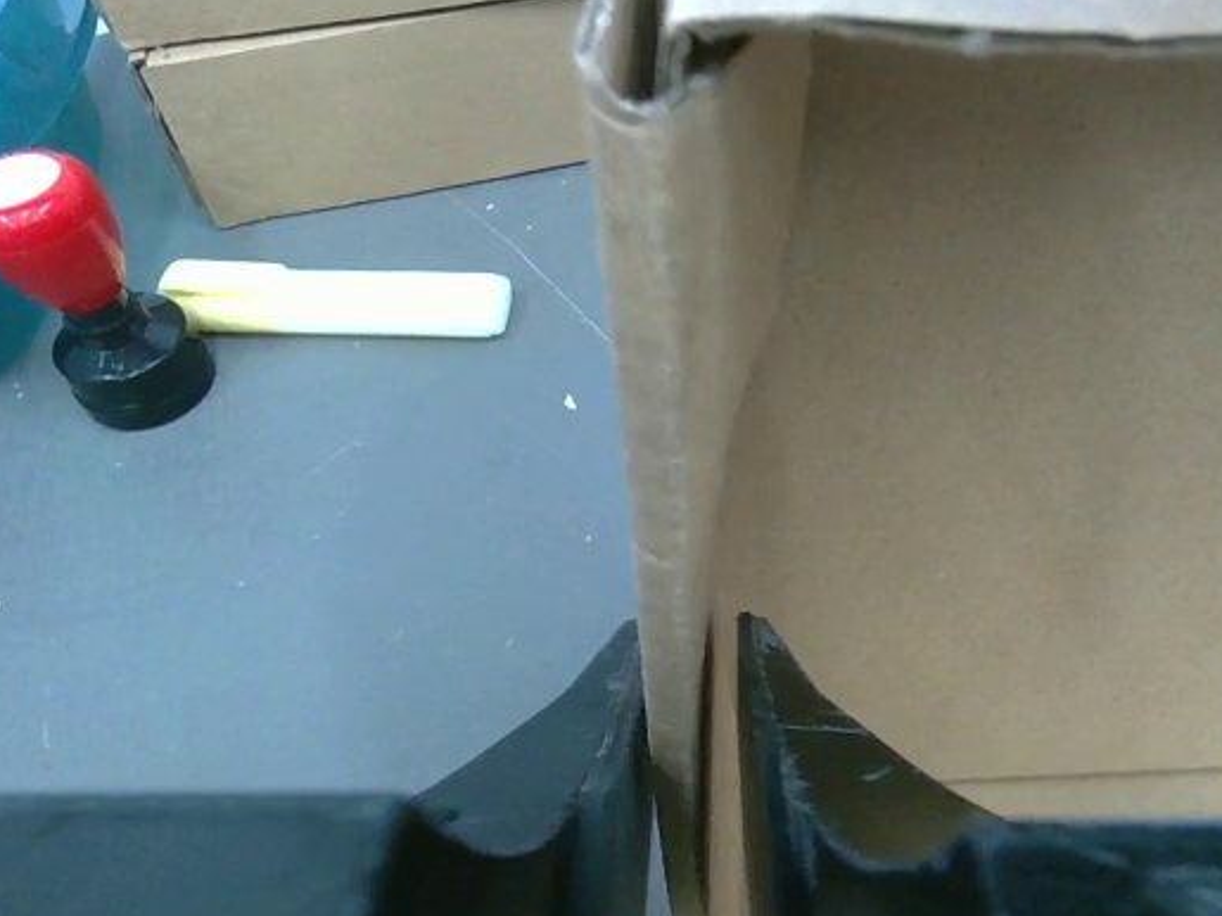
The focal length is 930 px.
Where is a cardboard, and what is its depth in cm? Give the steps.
Location: (347, 115)
Edge pixels: (357, 27), (380, 198)
Size in pixels = √((380 − 357)² + (198 − 27)²) = 173 px
True size ≈ 6.0 cm
Depth = focal length × true size / size in pixels = 930 × 6.0 / 173 = 32.3 cm
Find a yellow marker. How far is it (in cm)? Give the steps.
Location: (226, 295)
Edge pixels: (164, 294), (508, 308)
Size in pixels = √((508 − 164)² + (308 − 294)²) = 344 px
True size ≈ 11.2 cm
Depth = focal length × true size / size in pixels = 930 × 11.2 / 344 = 30.3 cm
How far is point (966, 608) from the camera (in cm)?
17.7
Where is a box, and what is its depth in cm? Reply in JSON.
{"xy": [1021, 283], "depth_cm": 14.7}
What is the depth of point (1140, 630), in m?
0.181
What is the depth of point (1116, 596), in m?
0.177
